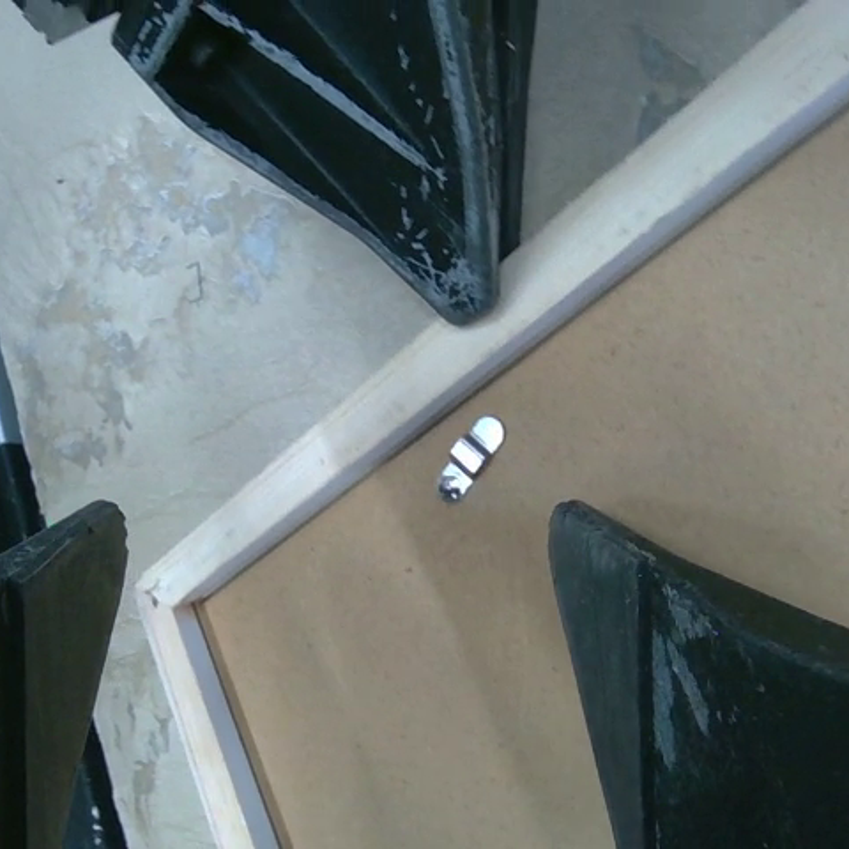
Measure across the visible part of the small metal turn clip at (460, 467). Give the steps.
Real span ≈ 2.2 cm
Endpoints: (440, 495), (496, 418)
Span in the image = √((496 - 440)² + (495 - 418)²) = 95 px
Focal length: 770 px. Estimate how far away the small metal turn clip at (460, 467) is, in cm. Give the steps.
Distance from the camera = focal length × real span / span in the image = 770 × 2.2 / 95 = 17.8 cm
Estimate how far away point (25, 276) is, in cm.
32.8
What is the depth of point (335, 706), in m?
0.195
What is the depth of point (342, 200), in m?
0.154
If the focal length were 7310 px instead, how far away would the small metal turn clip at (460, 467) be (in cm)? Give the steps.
Distance from the camera = focal length × real span / span in the image = 7310 × 2.2 / 95 = 169.3 cm
